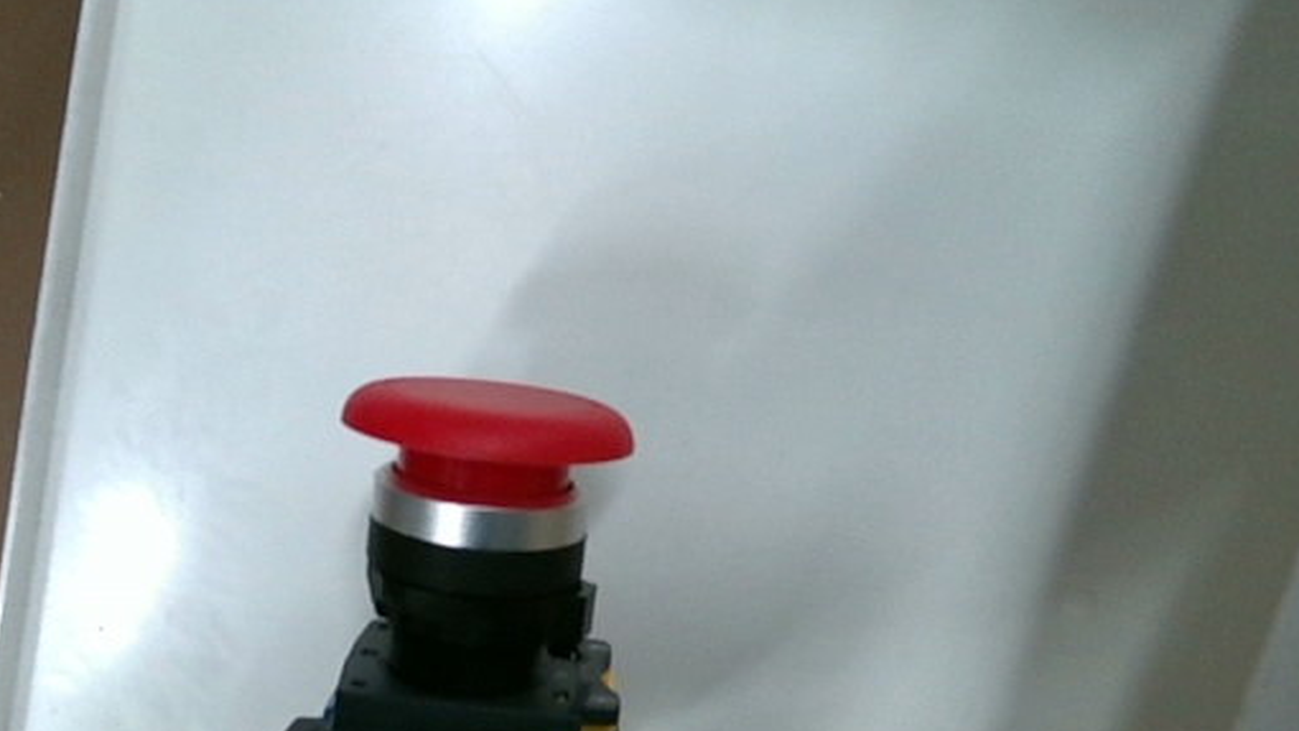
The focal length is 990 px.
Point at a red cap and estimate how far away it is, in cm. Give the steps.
Pixel: (487, 444)
Endpoints: (355, 429), (621, 457)
Size in pixels = √((621 − 355)² + (457 − 429)²) = 267 px
Actual size ≈ 3.6 cm
Distance = focal length × actual size ÷ size in pixels = 990 × 3.6 ÷ 267 = 13.3 cm
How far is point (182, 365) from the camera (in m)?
0.30
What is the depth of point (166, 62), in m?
0.29
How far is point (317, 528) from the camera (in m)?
0.30
